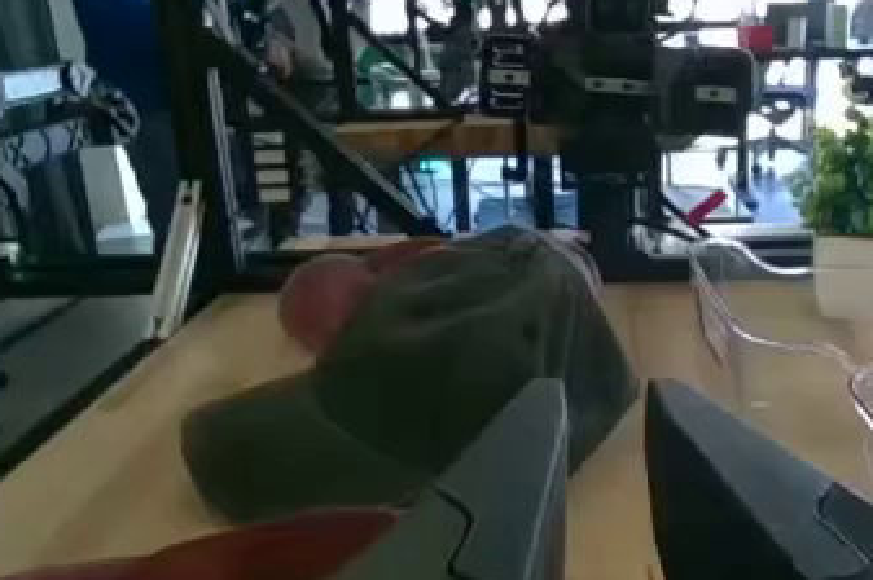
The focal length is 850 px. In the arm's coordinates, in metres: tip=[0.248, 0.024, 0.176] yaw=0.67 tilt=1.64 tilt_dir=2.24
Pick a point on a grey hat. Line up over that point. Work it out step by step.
Grey hat: at (477, 322)
Spot straight below the gripper: below the image
Error right in the image ≈ -0.053 m
Error up in the image ≈ 0.326 m
Image right, in the arm's axes = (cos(yaw), sin(yaw)) = (cos(0.67), sin(0.67)) = (0.784, 0.621)
Image up, in the arm's axes = (-sin(yaw), cos(yaw)) = (-0.621, 0.784)
Move = error right * image right + error up * image up = -0.053 * (0.784, 0.621) + 0.326 * (-0.621, 0.784) = (-0.244, 0.223) m
New position = tip + move = (0.248, 0.024) + (-0.244, 0.223) = (0.004, 0.247) m
Length of the move = sqrt((-0.244)^2 + 0.223^2) = 0.331 m
Lined up before moving (within 0.02 m)? 0.331 >= 0.02, so no
